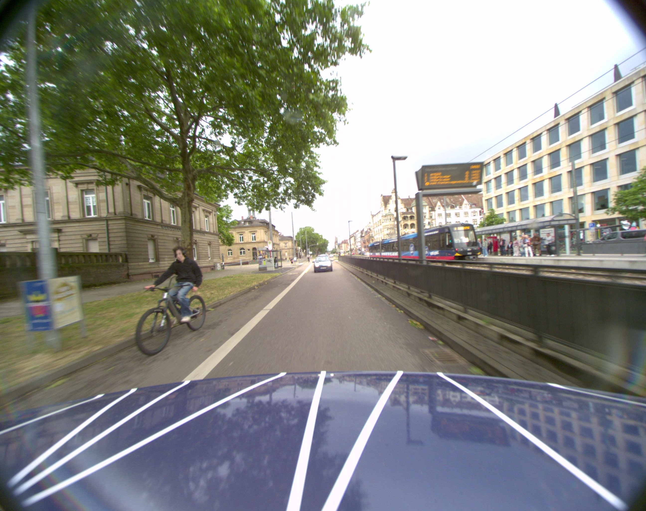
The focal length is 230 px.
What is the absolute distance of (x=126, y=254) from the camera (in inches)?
706

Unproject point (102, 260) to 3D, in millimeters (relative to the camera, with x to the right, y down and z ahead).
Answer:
(-15725, 147, 16096)

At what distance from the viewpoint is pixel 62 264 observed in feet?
44.9

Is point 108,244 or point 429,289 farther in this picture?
point 108,244

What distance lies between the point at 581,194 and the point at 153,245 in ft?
174

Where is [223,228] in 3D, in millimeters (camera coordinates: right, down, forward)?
(-17607, -5175, 39524)

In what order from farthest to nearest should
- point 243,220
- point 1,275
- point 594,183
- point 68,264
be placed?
1. point 243,220
2. point 594,183
3. point 68,264
4. point 1,275

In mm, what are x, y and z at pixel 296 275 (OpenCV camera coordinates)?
(-2341, 1499, 19288)

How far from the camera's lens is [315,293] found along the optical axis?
9.91 m

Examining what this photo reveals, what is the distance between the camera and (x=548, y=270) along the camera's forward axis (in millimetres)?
12568

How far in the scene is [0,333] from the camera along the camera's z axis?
5954 mm

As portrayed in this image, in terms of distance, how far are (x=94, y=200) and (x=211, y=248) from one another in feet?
46.0

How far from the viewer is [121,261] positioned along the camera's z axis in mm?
17629

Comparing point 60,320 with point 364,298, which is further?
point 364,298

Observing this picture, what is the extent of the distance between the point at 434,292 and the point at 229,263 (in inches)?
2460

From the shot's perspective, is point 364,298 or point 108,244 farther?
point 108,244

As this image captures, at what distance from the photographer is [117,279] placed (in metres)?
16.9

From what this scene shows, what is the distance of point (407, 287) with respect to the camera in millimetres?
7087

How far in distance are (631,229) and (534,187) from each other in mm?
14432

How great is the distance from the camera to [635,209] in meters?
20.9

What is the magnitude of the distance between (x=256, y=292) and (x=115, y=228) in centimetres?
1536

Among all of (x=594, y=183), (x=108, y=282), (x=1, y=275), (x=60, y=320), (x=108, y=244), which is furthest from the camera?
(x=594, y=183)

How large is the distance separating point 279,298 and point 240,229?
56.5 meters
